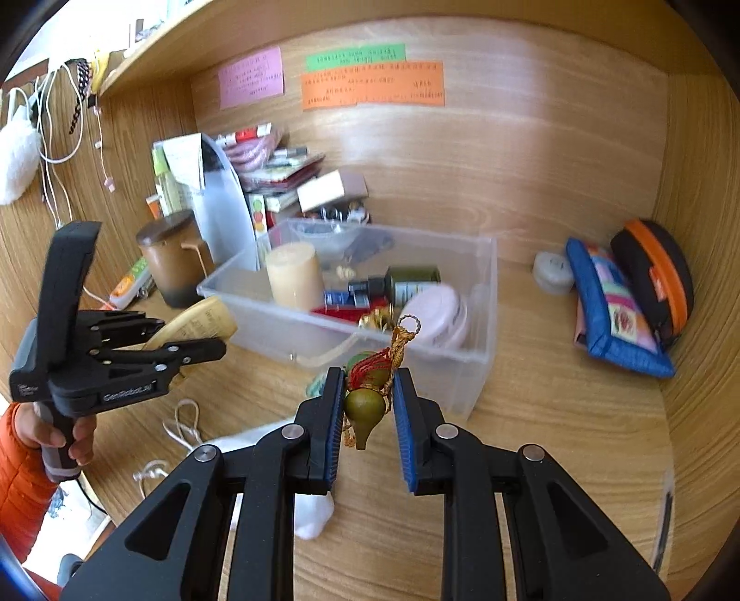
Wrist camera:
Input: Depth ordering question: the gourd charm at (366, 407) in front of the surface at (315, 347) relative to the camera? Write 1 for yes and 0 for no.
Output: 1
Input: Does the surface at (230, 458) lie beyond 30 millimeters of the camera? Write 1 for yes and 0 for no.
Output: 1
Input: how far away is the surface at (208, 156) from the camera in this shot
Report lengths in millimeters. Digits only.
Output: 296
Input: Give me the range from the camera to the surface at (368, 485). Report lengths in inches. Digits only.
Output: 6.7
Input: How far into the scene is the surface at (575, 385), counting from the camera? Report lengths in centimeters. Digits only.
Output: 20.9
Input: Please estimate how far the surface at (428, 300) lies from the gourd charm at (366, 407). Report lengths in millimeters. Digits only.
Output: 148
